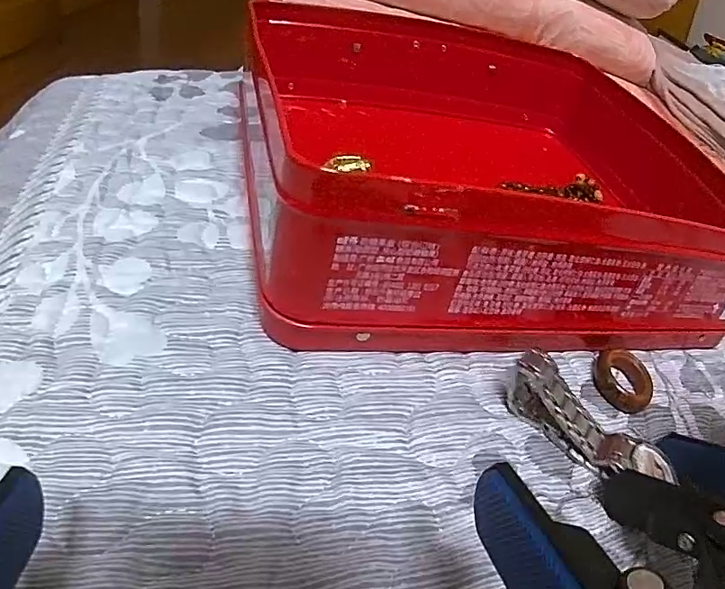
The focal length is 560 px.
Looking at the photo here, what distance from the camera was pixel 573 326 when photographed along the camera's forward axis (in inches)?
8.12

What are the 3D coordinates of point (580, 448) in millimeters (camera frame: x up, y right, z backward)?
(-52, 78, -178)

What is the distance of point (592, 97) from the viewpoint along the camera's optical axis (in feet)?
1.180

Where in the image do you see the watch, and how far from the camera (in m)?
[575,421], 0.180 m

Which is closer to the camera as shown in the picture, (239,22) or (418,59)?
(418,59)

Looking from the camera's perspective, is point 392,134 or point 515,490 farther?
point 392,134

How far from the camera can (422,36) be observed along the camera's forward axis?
0.338 meters

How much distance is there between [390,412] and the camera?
17.5cm

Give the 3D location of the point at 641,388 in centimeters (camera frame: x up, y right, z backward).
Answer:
(-3.7, 11.7, -20.5)

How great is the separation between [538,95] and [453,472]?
12.42 inches

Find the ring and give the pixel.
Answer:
(624,382)

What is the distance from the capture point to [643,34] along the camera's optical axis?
877mm

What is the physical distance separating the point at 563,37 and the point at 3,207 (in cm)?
93.3

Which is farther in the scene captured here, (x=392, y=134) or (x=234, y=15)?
(x=234, y=15)

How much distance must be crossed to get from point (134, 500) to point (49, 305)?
0.083m

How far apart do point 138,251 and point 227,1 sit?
2.754m

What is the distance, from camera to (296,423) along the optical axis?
0.163m

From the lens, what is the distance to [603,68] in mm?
897

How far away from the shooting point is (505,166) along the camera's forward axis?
1.115 feet

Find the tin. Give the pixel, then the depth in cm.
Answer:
(493, 258), 17.4 cm
